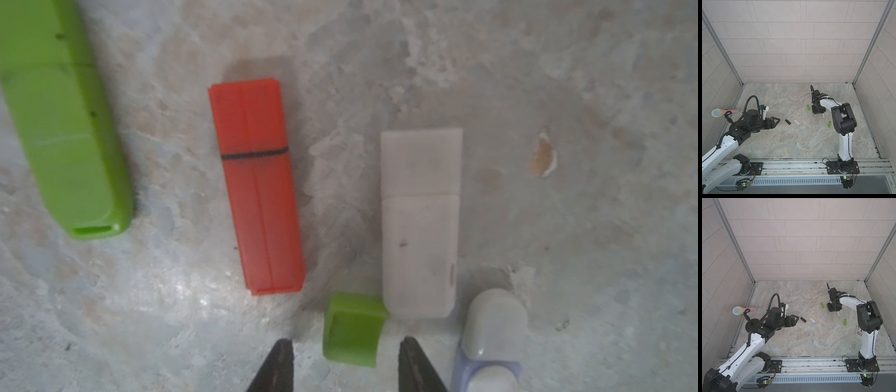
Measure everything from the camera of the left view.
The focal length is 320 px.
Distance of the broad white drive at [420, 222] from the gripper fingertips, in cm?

approx. 4.3 centimetres

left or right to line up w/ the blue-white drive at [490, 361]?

right

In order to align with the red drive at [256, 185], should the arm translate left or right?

left

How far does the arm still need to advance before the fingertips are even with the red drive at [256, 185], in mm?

approx. 10 millimetres

